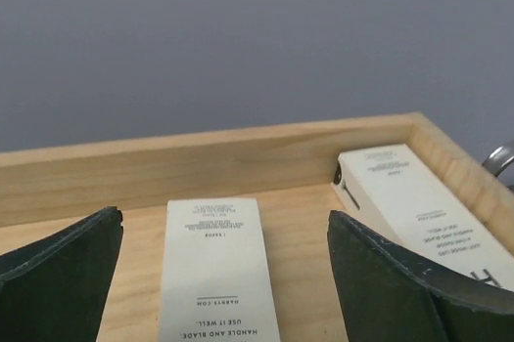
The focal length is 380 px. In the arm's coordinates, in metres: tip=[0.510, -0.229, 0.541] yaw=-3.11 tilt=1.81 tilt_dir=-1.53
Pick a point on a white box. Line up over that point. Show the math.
White box: pixel (211, 326)
Where the gripper would land: (220, 305)
Gap right in the image ~ -0.003 m
Gap up in the image ~ -0.011 m
Image right, in the arm's axes = (cos(yaw), sin(yaw)) = (cos(-3.11), sin(-3.11)) = (-1.000, -0.032)
Image up, in the arm's axes = (-sin(yaw), cos(yaw)) = (0.032, -1.000)
Move = gap right * image right + gap up * image up = -0.003 * (-1.000, -0.032) + (-0.011) * (0.032, -1.000) = (0.003, 0.011) m
Goal = tip + move = (0.510, -0.229) + (0.003, 0.011) = (0.513, -0.218) m
Distance to move = sqrt(0.003**2 + 0.011**2) = 0.011 m
Lined up before the move (within 0.02 m)? 0.011 < 0.02, so yes
